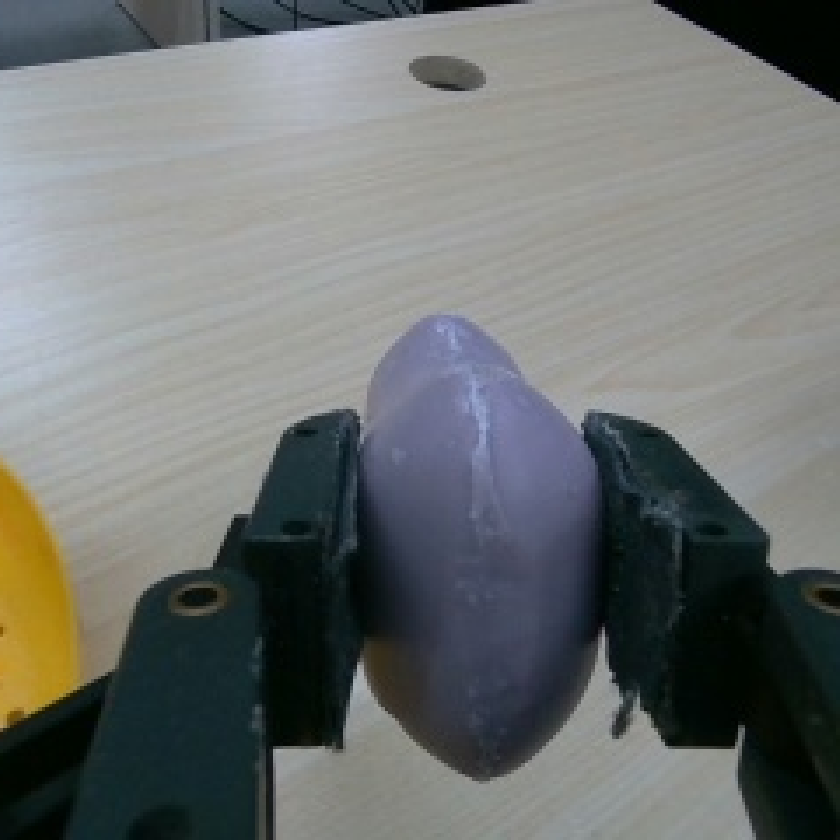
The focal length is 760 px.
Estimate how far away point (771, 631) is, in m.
0.068
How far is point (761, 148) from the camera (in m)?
0.488
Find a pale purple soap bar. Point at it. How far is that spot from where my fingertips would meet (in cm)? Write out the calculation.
Where the fingertips would meet: pixel (474, 470), depth ≈ 11.4 cm
Pale purple soap bar: pixel (477, 593), depth ≈ 7.9 cm
Ahead = object depth - fingertip depth = 7.9 - 11.4 = -3.5 cm
Right of the fingertips ≈ -0.3 cm
Down from the fingertips ≈ 1.0 cm
Straight-line distance = sqrt(ahead^2 + right^2 + down^2) = sqrt((-3.5)^2 + (-0.3)^2 + 1.0^2) = 3.7 cm
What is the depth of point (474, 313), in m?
0.336
